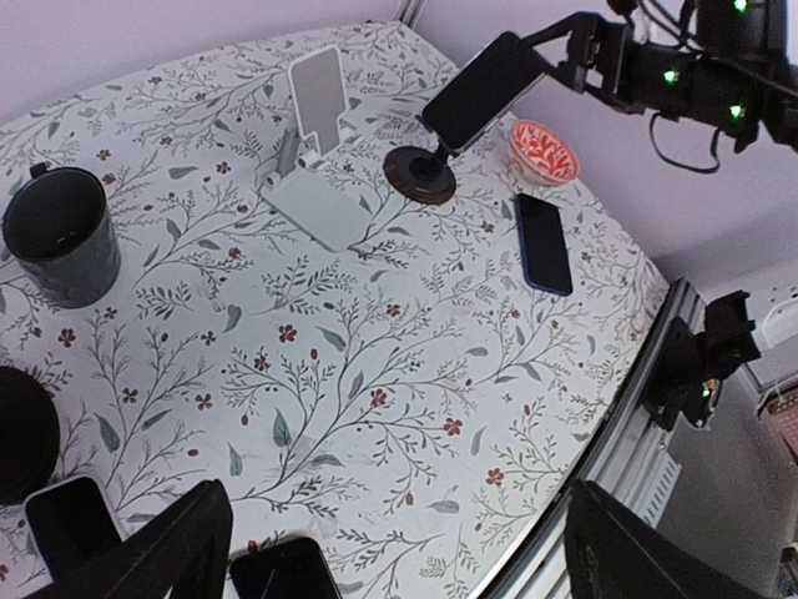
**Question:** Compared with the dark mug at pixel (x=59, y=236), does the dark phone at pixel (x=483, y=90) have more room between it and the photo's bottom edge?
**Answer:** yes

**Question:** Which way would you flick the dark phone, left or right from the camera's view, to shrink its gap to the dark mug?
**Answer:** left

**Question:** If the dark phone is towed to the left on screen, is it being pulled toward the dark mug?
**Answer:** yes

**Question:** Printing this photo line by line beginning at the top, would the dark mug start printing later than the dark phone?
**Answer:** yes

